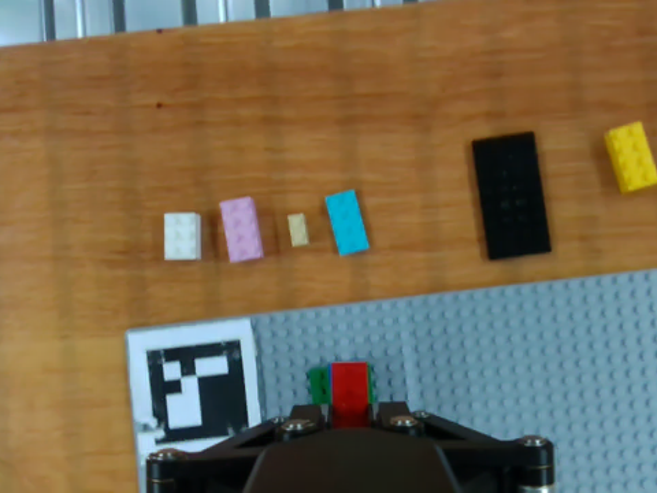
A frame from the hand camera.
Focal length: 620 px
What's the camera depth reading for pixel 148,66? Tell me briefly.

344 millimetres or so.

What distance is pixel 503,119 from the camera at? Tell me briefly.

Somewhere near 325 millimetres.

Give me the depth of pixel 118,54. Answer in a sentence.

The depth is 346 millimetres.

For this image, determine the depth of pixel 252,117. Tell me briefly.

337 millimetres.

